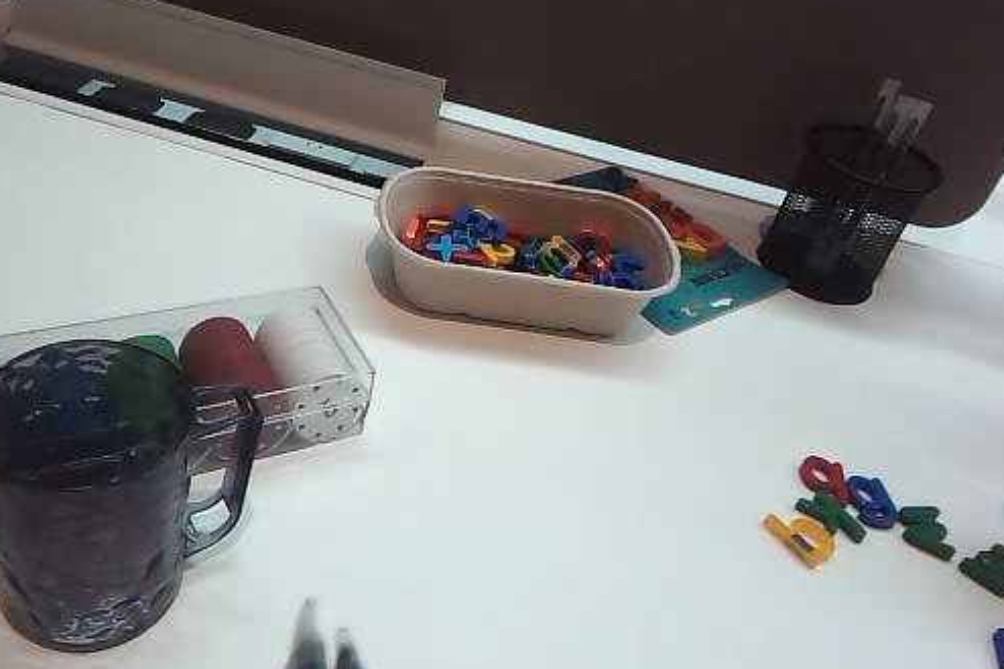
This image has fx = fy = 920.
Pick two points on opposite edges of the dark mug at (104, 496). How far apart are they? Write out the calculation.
Actual size ≈ 11.8 cm
Endpoints: (67, 649), (140, 349)
Apparent size = sqrt((140 - 67)^2 + (649 - 349)^2) = 309 px
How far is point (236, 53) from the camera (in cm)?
74.7
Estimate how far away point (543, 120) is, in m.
0.761
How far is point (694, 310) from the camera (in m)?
0.620
